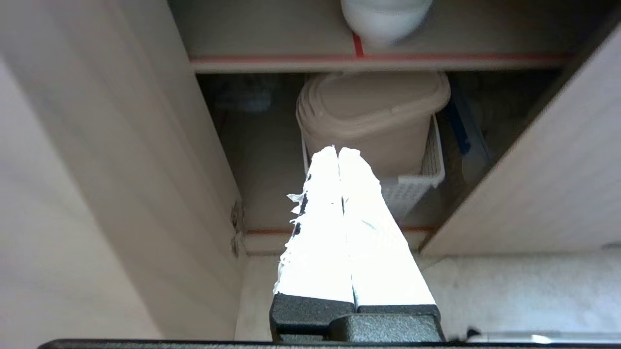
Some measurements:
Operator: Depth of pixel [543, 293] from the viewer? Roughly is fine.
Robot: 73 centimetres.
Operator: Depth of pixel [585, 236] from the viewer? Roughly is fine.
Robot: 65 centimetres.
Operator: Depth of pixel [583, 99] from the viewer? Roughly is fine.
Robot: 31 centimetres.
